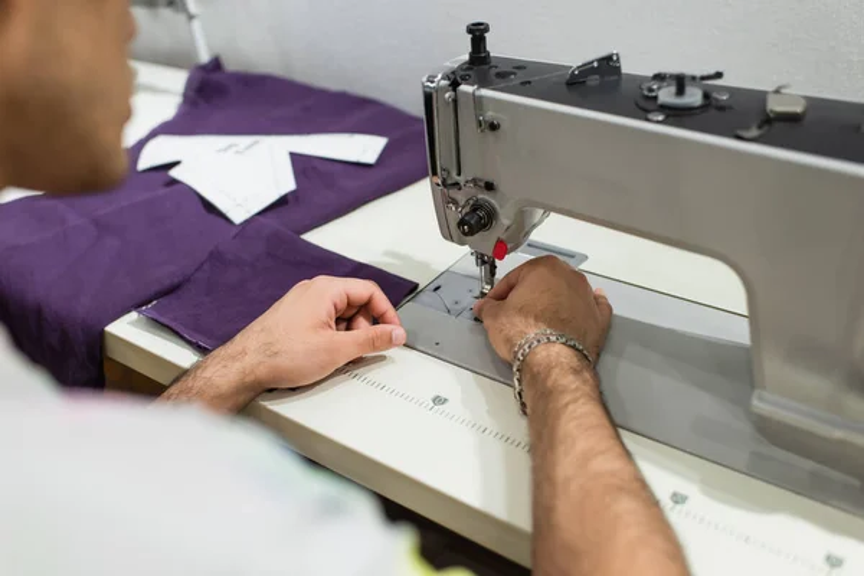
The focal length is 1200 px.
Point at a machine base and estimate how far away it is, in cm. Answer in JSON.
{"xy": [645, 373], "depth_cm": 89.9}
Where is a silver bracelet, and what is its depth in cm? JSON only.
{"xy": [529, 347], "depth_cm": 89.1}
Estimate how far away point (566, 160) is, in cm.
85.8
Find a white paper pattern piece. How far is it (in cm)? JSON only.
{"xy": [251, 163], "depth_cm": 126.6}
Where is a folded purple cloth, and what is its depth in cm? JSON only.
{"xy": [255, 284], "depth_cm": 105.5}
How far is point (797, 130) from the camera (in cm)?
78.4
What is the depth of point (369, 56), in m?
1.460
